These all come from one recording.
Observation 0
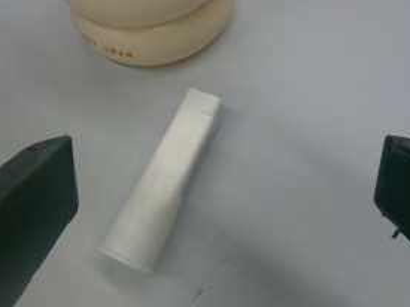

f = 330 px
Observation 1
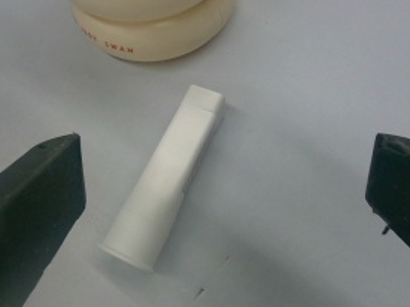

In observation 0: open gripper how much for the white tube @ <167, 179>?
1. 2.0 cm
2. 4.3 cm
1. 2.0 cm
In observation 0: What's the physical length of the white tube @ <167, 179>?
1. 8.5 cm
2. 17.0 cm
1. 8.5 cm
